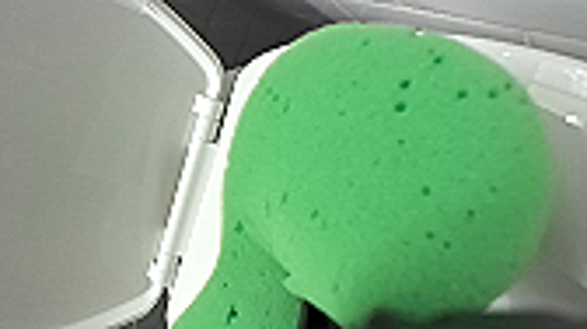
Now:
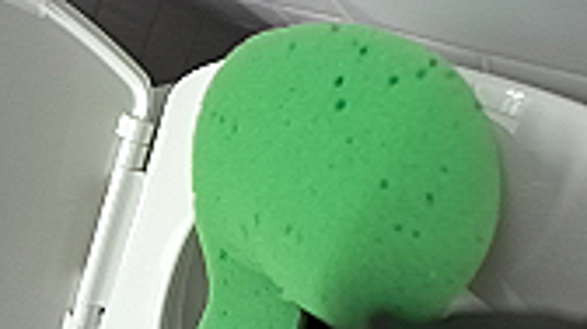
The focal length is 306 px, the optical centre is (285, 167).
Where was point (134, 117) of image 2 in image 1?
[207, 96]
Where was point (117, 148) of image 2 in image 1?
[193, 123]
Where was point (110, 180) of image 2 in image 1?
[186, 152]
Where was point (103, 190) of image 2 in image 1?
[181, 159]
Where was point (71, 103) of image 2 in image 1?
[160, 85]
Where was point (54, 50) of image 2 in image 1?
[149, 41]
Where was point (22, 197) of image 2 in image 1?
[124, 161]
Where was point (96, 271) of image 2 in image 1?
[176, 225]
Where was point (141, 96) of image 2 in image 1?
[214, 78]
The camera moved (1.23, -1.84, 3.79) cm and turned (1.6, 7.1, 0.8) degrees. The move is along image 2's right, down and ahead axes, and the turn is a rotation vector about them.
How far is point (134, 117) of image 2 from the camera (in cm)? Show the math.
Same point in image 1: (207, 96)
Lens distortion: small
Corrected for the turn = (207, 96) rotated by (-1.6, -7.1, -0.8) degrees = (165, 104)
Shift in x = 165 − 134 = 31 px
Pixels from centre = 165 − 285 = -120 px
Depth = (focal length × move right − pixels from centre × move ahead) ÷ shift = (306 × 1.23 − (-120) × 3.79) ÷ 31 = (376.38 − (-454.8)) ÷ 31 = 831.18 ÷ 31 = 26.8 cm
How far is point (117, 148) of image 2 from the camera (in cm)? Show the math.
Same point in image 1: (193, 123)
Lens distortion: small
Corrected for the turn = (193, 123) rotated by (-1.6, -7.1, -0.8) degrees = (150, 131)
Shift in x = 150 − 117 = 33 px
Pixels from centre = 150 − 285 = -135 px
Depth = (focal length × move right − pixels from centre × move ahead) ÷ shift = (306 × 1.23 − (-135) × 3.79) ÷ 33 = (376.38 − (-511.65)) ÷ 33 = 888.03 ÷ 33 = 26.9 cm
